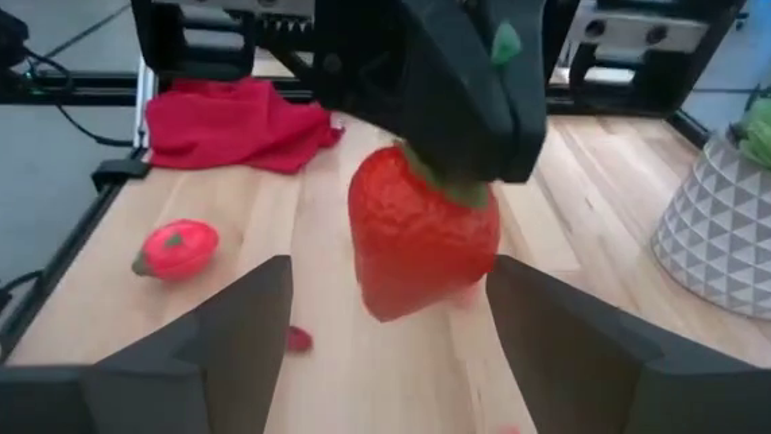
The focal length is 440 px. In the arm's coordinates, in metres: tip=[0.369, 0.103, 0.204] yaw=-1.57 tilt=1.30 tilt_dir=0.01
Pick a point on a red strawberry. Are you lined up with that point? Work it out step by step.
Red strawberry: at (422, 229)
Where the gripper would land if lowered straight down: (397, 268)
Offset right in the image ≈ 0.005 m
Offset up in the image ≈ -0.005 m, ignoring height (the point only appears above the landing spot because of the viewpoint)
Image right, in the arm's axes = (cos(yaw), sin(yaw)) = (cos(-1.57), sin(-1.57)) = (0.001, -1.000)
Image up, in the arm's axes = (-sin(yaw), cos(yaw)) = (1.000, 0.001)
Move = offset right × image right + offset up × image up = 0.005 × (0.001, -1.000) + (-0.005) × (1.000, 0.001) = (-0.005, -0.005) m
Target = tip + move = (0.369, 0.103) + (-0.005, -0.005) = (0.364, 0.098) m
Length of the move = √((-0.005)² + (-0.005)²) = 0.007 m
Lined up (within 0.02 m)? 0.007 < 0.02, so yes
